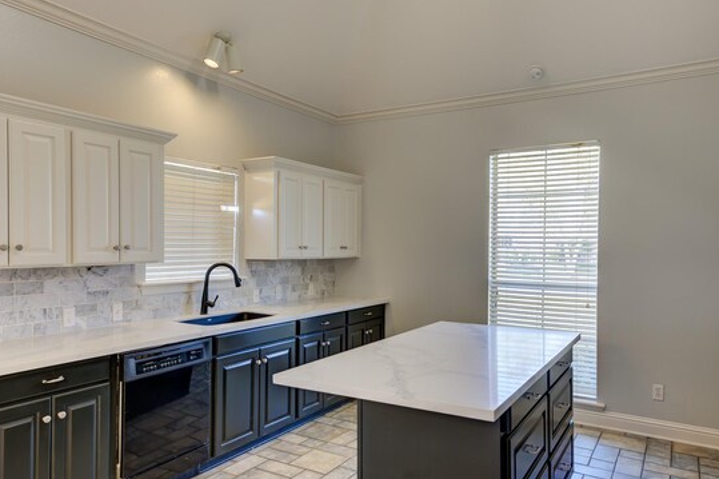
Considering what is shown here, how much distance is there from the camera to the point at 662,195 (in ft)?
13.2

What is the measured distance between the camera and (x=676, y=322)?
3976 millimetres

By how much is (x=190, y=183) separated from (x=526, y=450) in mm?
2958

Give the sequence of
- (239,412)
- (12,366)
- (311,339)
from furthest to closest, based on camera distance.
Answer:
(311,339), (239,412), (12,366)

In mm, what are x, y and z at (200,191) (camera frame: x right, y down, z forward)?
(-1229, -370, 4041)

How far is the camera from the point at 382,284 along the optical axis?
533 centimetres

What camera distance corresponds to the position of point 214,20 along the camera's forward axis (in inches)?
144

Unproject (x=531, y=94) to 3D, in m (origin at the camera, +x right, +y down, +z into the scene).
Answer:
(1.46, -1.23, 4.50)

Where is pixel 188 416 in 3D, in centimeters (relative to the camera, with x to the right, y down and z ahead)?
(-103, 107, 313)

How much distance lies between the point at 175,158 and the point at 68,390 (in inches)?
72.4

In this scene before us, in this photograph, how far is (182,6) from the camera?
11.2 feet

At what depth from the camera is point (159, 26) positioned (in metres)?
3.46

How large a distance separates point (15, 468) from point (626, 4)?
444 cm

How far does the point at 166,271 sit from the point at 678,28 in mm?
3966

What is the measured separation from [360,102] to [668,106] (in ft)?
8.69

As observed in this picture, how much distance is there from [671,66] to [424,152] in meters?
2.08

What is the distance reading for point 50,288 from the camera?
2989 millimetres

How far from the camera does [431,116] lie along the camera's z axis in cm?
504

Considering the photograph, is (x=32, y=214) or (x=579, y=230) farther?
(x=579, y=230)

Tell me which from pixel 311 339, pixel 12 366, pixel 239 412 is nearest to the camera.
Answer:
pixel 12 366

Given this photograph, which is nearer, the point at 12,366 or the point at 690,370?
the point at 12,366

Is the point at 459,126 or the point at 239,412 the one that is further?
the point at 459,126

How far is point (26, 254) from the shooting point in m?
2.60
